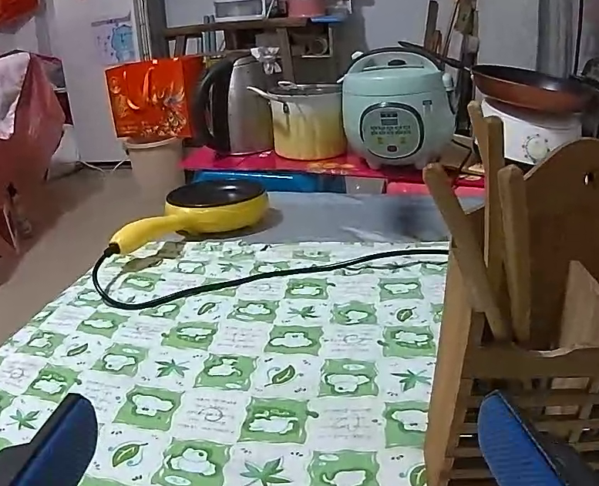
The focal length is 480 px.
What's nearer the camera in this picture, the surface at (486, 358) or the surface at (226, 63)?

surface at (486, 358)

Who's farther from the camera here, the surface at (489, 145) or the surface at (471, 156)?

surface at (471, 156)

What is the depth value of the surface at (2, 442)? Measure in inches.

10.5

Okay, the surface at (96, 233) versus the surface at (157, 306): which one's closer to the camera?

surface at (157, 306)

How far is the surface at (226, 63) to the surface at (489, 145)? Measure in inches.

36.2

